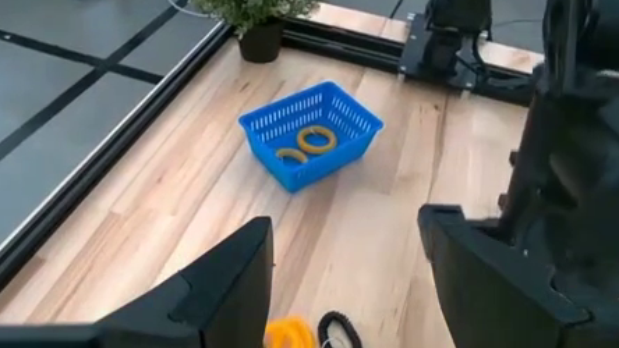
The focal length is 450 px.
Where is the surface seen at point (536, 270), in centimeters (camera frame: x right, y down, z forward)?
(3.7, 1.6, 7.4)

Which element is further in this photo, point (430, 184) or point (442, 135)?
point (442, 135)

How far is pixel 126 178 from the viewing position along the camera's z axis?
0.562m

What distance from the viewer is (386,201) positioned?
570 mm

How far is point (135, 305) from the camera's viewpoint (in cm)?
6.5

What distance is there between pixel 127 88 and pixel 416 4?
178.4 cm

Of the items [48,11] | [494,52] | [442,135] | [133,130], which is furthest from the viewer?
[48,11]

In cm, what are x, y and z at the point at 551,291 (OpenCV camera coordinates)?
(3.6, 1.8, 6.8)

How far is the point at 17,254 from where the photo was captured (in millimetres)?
468

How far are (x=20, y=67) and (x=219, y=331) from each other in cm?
241.3

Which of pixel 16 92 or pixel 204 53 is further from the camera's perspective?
pixel 16 92

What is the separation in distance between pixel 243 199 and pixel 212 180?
0.166 ft

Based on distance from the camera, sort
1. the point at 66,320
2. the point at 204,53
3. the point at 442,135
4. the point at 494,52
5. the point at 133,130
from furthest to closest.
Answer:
the point at 494,52 → the point at 204,53 → the point at 442,135 → the point at 133,130 → the point at 66,320

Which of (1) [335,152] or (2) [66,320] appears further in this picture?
(1) [335,152]

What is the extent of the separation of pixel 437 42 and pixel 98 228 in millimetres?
553

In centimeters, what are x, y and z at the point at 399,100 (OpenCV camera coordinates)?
(14.2, -11.6, 71.1)

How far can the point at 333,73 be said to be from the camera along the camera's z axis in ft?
2.451

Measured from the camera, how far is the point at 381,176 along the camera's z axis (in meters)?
0.597

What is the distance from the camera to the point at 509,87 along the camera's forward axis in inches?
28.24

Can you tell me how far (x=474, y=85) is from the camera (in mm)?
722

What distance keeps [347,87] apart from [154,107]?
298mm

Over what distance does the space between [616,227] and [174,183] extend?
464 mm

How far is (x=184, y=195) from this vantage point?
55.0 centimetres
